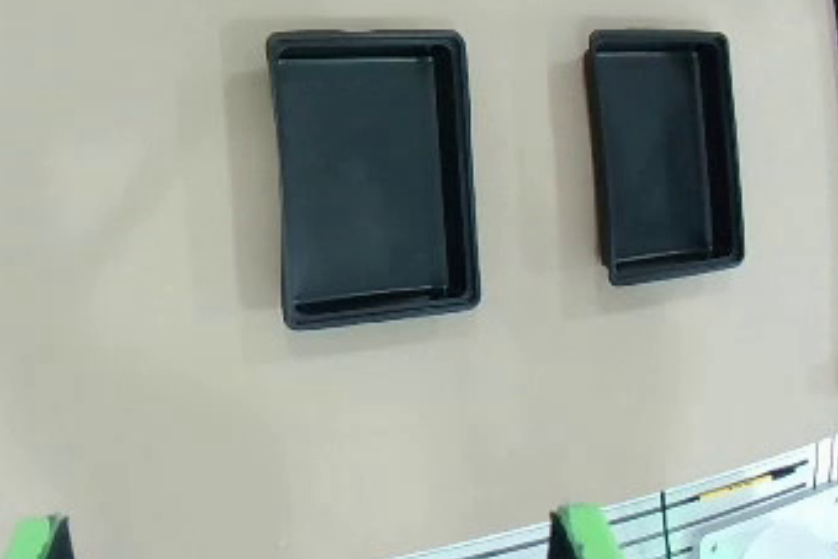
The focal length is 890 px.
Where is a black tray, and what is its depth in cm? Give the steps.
Position in the image: (368, 104)
Edge pixels: (365, 33), (382, 318)
Apparent size = √((382 - 365)² + (318 - 33)²) = 286 px
Real size ≈ 18.8 cm
Distance = focal length · real size / apparent size = 890 · 18.8 / 286 = 58.5 cm
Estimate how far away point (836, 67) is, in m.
0.72
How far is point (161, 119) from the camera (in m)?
0.56
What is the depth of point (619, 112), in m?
0.66
